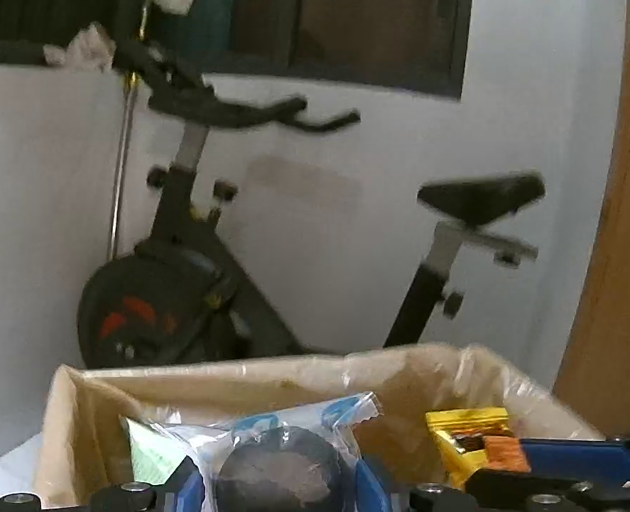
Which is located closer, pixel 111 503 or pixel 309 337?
pixel 111 503

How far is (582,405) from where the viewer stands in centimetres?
64.5

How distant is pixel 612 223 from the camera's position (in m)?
0.641

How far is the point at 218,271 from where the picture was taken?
122.9cm

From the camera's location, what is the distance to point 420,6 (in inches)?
53.46

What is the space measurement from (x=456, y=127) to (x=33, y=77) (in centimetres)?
104.3

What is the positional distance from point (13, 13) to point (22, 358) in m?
0.899

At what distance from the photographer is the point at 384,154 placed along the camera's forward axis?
134.1 cm

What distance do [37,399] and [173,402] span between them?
1.191m

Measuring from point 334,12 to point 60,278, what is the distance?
3.550ft

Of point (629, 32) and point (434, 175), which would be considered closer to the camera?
point (629, 32)

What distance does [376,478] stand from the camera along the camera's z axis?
11.6 centimetres

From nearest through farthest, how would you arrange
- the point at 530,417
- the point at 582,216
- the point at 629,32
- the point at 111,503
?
the point at 111,503 → the point at 530,417 → the point at 629,32 → the point at 582,216

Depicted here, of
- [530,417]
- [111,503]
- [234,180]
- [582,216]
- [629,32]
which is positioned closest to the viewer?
[111,503]

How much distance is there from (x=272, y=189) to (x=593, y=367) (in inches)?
39.47

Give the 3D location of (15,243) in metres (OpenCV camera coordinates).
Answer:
(-0.715, -0.049, 1.137)

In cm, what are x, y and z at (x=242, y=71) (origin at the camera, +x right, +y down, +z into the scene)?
(-21.8, -57.5, 157.2)

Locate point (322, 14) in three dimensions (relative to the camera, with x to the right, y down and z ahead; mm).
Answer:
(24, -734, 1496)

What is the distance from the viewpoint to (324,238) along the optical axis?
1.421m

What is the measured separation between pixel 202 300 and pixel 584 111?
1041 millimetres

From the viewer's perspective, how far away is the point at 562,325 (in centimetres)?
123.9

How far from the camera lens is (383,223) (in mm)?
1362

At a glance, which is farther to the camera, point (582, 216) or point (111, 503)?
point (582, 216)
